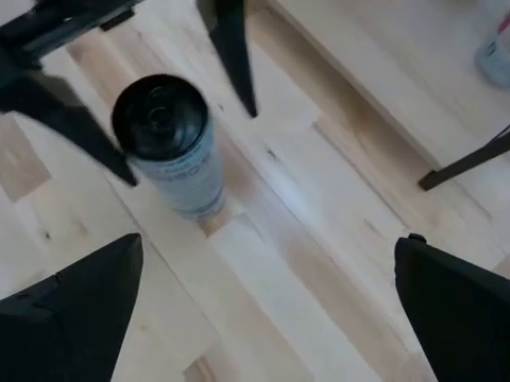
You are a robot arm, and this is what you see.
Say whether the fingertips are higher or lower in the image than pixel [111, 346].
higher

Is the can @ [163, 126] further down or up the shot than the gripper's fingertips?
up

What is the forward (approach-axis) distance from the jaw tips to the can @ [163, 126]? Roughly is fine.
about 9 centimeters

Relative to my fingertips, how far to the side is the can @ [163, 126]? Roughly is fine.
left 5 centimeters

